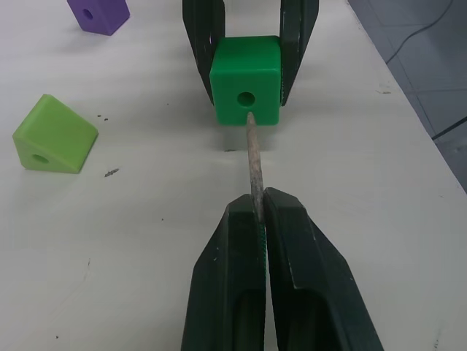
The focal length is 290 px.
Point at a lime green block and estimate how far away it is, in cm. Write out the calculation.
Pixel: (54, 139)
Opposite edges: (34, 169), (74, 113)
Size in pixels = sqrt((74 - 34)^2 + (169 - 113)^2) = 69 px
True size ≈ 3.6 cm
Distance = focal length * true size / size in pixels = 290 * 3.6 / 69 = 15.1 cm
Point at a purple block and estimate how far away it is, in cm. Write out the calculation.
Pixel: (98, 16)
Opposite edges: (76, 17), (128, 17)
Size in pixels = 128 - 76 = 52 px
True size ≈ 3.8 cm
Distance = focal length * true size / size in pixels = 290 * 3.8 / 52 = 21.2 cm
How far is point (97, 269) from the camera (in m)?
0.12
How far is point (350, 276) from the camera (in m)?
0.06
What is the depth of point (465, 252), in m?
0.11
